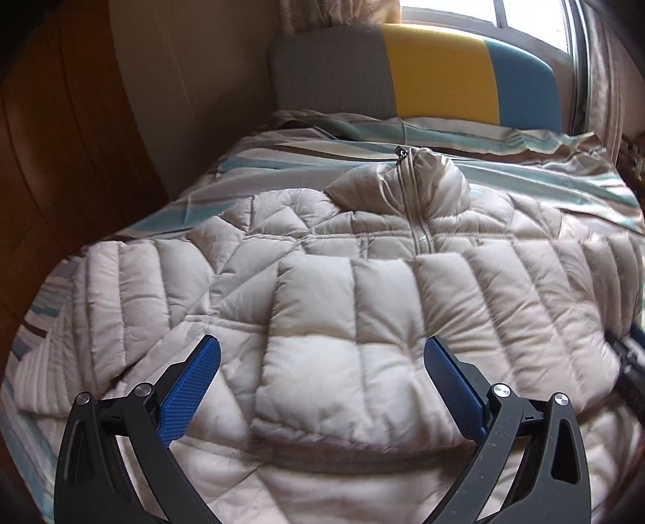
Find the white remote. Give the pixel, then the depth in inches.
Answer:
Not in the image
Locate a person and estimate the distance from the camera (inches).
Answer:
Not in this picture
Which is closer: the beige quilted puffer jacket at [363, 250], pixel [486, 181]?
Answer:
beige quilted puffer jacket at [363, 250]
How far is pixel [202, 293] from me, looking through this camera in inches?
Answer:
6.9
